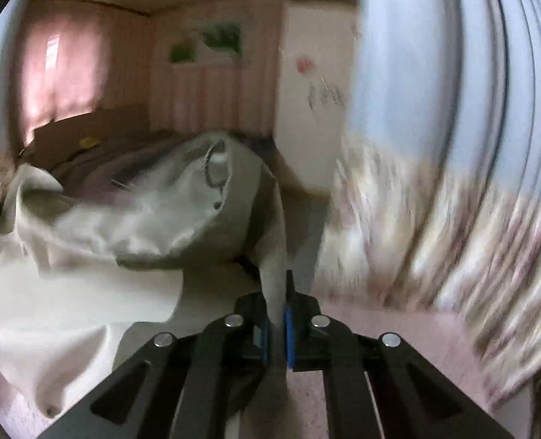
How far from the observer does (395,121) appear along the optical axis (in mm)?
230

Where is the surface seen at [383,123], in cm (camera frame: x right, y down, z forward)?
(14.5, -12.4, 25.1)

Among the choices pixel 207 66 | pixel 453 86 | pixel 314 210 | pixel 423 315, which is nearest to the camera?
pixel 453 86

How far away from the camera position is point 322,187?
7.990 feet

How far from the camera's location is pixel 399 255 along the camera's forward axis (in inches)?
11.21

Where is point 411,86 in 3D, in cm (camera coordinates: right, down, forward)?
(16.0, -15.2, 19.2)

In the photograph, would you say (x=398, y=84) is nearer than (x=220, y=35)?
Yes

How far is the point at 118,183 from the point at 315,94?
1899mm

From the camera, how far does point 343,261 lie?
38.9cm

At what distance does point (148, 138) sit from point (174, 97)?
86.4cm

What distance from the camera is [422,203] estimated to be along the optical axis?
0.247 m

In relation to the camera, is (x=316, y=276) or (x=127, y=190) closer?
(x=316, y=276)

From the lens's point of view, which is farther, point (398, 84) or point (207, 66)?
point (207, 66)

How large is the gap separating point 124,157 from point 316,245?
5.855 ft

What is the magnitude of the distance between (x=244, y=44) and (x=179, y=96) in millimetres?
1191

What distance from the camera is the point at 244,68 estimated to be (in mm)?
2456

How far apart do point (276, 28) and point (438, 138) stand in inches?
116.60

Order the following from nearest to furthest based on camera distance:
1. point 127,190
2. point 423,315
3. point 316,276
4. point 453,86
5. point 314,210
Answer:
point 453,86 → point 423,315 → point 316,276 → point 127,190 → point 314,210

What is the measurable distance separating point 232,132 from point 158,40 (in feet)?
6.808

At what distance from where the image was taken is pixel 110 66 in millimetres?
1975

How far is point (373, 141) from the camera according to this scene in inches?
10.95

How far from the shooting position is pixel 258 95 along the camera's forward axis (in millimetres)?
2610

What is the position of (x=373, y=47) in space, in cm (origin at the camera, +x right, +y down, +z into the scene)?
(14.3, -24.3, 23.0)
